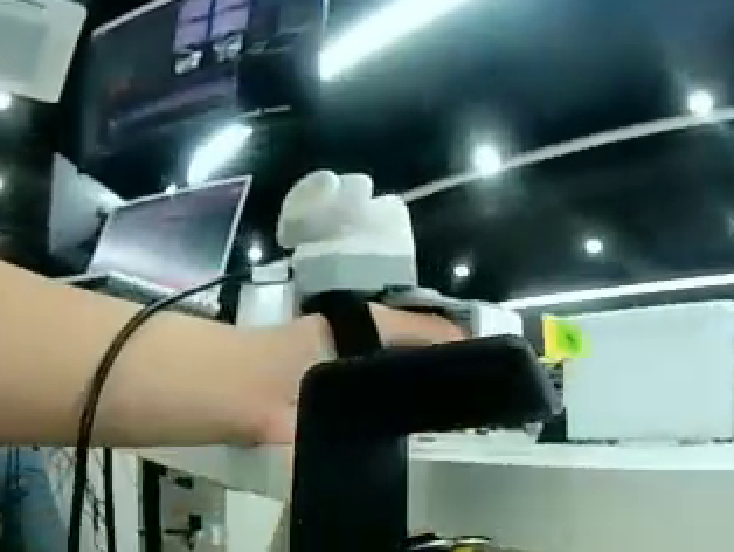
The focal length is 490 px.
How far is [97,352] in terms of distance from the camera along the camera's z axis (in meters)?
0.18

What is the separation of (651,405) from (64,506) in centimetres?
182.3

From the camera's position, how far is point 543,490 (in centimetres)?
11.0

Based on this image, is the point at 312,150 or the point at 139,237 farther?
the point at 312,150

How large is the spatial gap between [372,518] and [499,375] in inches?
1.45

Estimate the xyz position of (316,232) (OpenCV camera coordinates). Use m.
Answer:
(-0.027, -0.024, 0.267)

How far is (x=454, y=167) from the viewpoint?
3895 millimetres

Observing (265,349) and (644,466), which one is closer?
(644,466)

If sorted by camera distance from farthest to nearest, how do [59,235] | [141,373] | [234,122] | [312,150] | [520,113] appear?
1. [312,150]
2. [520,113]
3. [59,235]
4. [234,122]
5. [141,373]

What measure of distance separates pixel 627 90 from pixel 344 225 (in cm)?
318.5

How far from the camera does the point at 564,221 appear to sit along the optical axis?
13.887ft

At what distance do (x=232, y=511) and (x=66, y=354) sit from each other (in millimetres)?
2026

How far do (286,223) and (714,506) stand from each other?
0.25 metres

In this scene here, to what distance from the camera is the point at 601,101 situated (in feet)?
9.47

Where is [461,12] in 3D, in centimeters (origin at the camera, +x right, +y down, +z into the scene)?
(46.0, -154.7, 254.1)

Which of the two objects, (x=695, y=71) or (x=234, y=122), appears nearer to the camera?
(x=234, y=122)

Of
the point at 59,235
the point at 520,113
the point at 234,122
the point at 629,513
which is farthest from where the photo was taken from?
the point at 520,113

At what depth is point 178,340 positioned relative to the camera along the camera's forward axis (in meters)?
0.20

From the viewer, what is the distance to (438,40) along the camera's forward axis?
2.77m

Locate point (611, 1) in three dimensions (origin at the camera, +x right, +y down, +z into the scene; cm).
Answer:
(120.6, -158.9, 217.4)

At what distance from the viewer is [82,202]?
4.863 ft

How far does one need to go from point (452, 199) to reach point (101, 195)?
10.479 feet

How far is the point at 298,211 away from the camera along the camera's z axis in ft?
0.90
